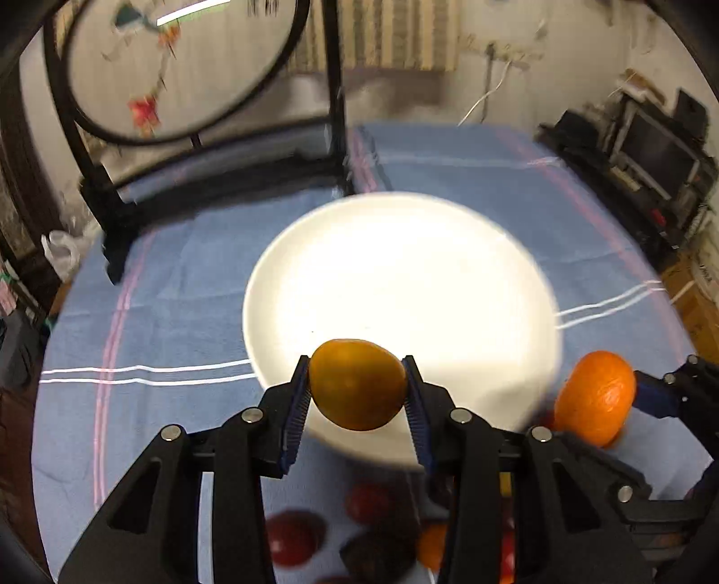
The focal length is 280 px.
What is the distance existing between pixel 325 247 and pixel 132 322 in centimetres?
23.2

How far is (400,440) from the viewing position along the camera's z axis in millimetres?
156

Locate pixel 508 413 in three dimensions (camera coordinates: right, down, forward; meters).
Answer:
(0.103, 0.079, 0.154)

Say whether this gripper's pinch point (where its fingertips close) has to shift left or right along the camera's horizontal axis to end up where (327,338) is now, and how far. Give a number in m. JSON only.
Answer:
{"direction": "left", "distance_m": 0.022}

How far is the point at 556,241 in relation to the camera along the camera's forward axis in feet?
0.930

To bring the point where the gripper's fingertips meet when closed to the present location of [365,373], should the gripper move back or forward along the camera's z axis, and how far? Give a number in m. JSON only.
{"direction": "back", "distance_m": 0.035}

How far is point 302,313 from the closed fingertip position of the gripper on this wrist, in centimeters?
10.8

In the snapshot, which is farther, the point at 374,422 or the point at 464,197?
the point at 464,197

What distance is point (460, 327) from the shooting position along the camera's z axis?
22.0 cm

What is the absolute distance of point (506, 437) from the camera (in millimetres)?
70

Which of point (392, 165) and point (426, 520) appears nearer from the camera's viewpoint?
point (426, 520)

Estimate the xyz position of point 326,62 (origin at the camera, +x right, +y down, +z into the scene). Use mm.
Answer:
(-31, -249, 216)

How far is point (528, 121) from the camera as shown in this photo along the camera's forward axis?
0.867m

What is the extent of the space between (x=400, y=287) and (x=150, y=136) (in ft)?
1.088

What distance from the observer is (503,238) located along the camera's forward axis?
0.808 feet

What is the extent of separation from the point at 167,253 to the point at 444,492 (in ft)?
1.251

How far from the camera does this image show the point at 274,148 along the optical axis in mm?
434

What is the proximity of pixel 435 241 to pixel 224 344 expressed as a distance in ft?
0.742

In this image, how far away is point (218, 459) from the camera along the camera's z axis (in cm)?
5.7

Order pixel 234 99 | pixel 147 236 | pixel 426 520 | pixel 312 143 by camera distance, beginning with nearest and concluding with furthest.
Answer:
1. pixel 426 520
2. pixel 234 99
3. pixel 147 236
4. pixel 312 143

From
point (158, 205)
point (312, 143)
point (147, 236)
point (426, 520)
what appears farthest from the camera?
point (312, 143)

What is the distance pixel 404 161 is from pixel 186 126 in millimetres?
318

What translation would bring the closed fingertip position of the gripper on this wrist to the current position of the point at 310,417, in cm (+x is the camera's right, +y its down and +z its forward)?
(-2.7, 4.0, 2.6)

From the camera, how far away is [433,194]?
340 mm

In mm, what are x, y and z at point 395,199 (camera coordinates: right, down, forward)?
(42, -102, 280)

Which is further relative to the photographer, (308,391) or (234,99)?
(234,99)

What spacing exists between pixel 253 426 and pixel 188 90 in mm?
915
